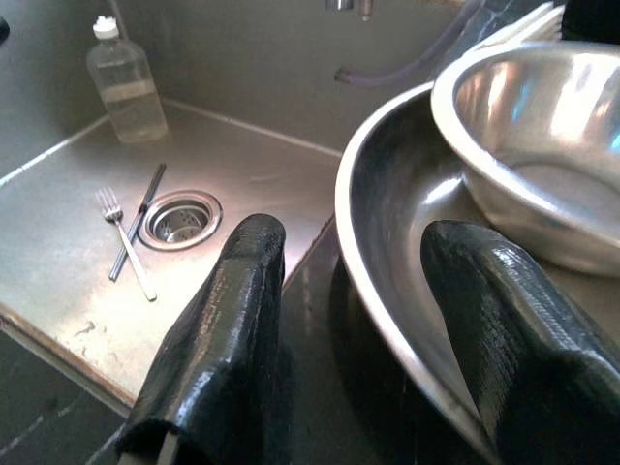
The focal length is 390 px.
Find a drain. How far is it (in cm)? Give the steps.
Location: (181, 218)
Endpoints: (143, 220), (220, 220)
Size in the image = 220 − 143 = 77 px
True size ≈ 9.8 cm
Distance from the camera = focal length × true size / size in the image = 390 × 9.8 / 77 = 49.6 cm
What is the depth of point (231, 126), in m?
0.60
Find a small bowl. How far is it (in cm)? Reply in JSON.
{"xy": [526, 111], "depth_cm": 16.0}
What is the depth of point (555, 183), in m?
0.15
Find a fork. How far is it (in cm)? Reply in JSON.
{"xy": [110, 208], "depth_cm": 49.1}
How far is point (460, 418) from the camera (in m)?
0.07
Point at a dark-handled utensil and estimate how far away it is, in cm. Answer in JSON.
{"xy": [156, 179], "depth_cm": 52.8}
